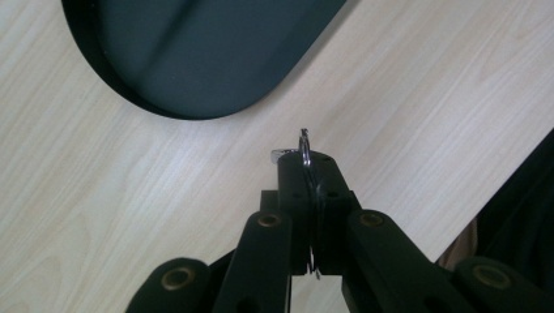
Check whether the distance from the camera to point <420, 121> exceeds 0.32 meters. no
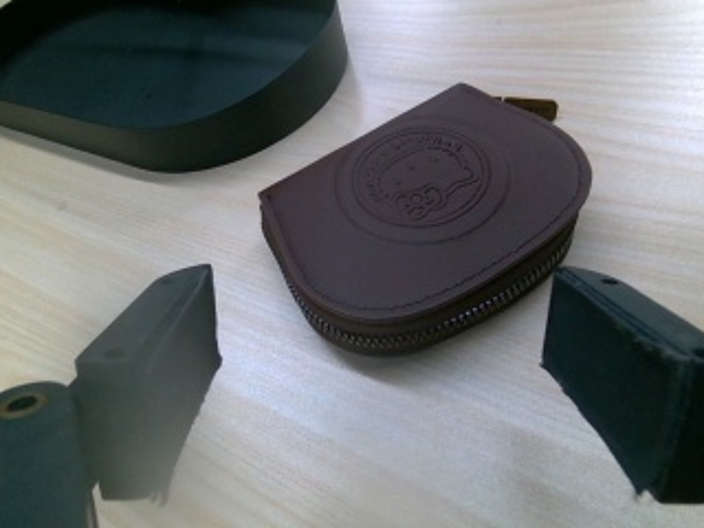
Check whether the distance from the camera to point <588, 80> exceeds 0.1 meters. yes
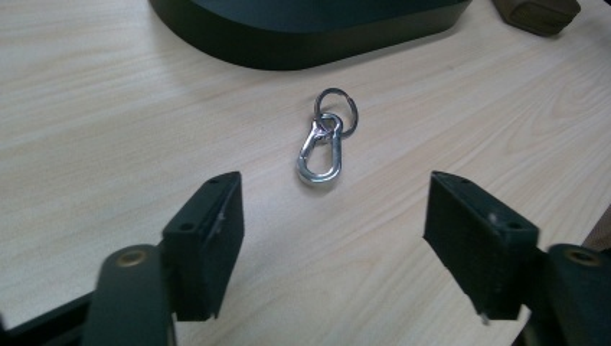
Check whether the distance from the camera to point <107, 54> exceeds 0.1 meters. yes
